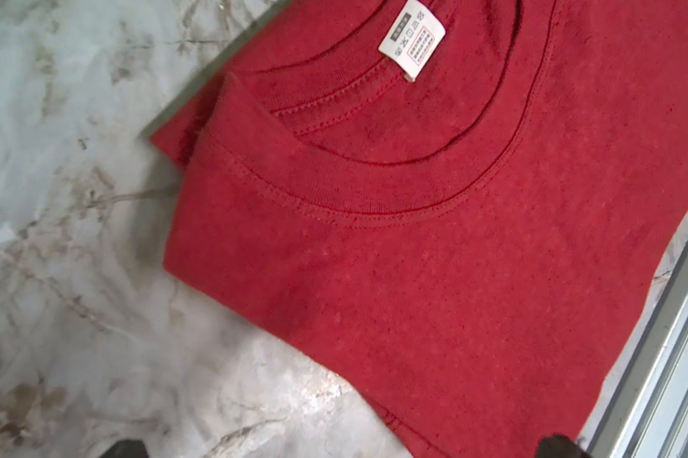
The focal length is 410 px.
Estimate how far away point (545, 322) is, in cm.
20.0
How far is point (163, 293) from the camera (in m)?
0.146
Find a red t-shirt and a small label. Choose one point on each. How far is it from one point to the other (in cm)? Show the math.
Red t-shirt: pixel (435, 227), depth ≈ 16.9 cm
Small label: pixel (415, 36), depth ≈ 16.6 cm
Gap in the image plane ≈ 7.4 cm
Depth gap = 16.9 − 16.6 = 0.3 cm
Straight-line distance = √(gap in the image plane² + depth gap²) = √(7.4² + 0.3²) = 7.4 cm
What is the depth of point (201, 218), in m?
0.132
